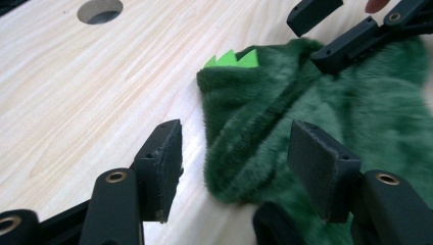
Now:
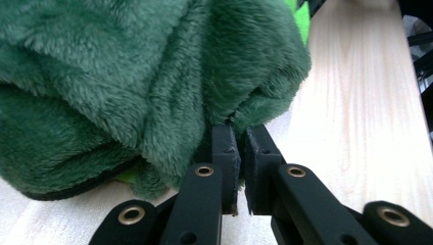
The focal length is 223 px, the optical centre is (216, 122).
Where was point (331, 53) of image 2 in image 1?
out of view
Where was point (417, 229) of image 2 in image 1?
on the gripper
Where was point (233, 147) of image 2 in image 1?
on the gripper
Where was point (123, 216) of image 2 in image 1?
on the gripper
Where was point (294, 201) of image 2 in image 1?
on the gripper
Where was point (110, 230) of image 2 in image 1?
on the gripper
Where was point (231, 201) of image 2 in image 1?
on the gripper
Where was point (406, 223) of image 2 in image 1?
out of view
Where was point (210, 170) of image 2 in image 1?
on the gripper
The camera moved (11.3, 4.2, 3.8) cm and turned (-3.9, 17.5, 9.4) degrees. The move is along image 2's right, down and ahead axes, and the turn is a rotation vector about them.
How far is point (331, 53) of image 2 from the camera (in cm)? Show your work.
In image 1: out of view, so can't triangulate
Depth by eye ~ 18.7 cm
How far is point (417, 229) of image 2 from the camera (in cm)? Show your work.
In image 1: it moves with the camera, so can't triangulate
Depth by eye ~ 5.1 cm
